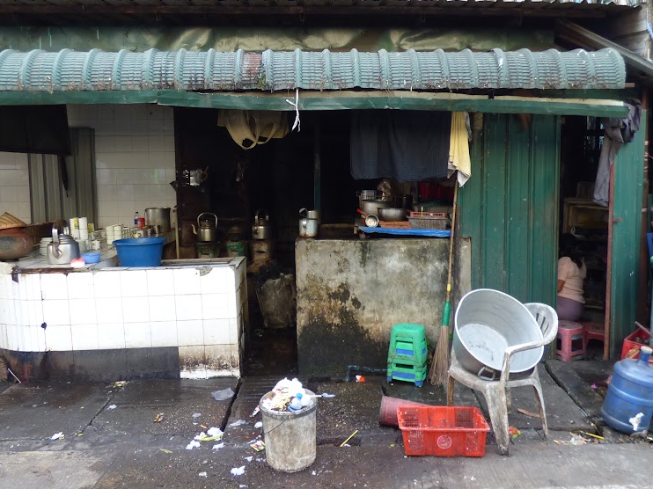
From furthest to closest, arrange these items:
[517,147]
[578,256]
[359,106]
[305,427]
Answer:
[578,256] > [517,147] > [359,106] > [305,427]

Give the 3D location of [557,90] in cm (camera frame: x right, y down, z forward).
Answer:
(274, -184, 599)

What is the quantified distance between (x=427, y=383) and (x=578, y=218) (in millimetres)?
3968

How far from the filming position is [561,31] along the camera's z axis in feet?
19.9

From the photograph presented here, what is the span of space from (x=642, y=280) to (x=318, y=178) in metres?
4.50

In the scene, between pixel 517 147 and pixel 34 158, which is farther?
pixel 34 158

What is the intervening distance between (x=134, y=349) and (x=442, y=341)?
3.55 metres

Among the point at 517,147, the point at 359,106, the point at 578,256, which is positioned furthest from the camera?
the point at 578,256

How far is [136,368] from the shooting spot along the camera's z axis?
19.9 ft

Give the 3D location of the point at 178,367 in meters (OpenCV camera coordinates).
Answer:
(-1.75, 1.45, 6.08)

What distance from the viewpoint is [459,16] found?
5930mm

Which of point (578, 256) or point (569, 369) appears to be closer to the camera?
point (569, 369)

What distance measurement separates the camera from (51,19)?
5947 mm

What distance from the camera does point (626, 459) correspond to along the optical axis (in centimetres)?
436

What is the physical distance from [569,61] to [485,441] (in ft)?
12.7

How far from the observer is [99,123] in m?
8.58

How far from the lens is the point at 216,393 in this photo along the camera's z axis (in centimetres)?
569

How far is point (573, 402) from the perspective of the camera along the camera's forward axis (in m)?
5.41

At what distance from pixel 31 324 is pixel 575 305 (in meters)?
6.81

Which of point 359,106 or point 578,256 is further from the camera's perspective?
point 578,256

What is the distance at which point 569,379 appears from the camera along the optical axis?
5975mm

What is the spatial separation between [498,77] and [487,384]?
3025 mm

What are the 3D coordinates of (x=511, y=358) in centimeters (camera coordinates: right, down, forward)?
(169, 103, 467)
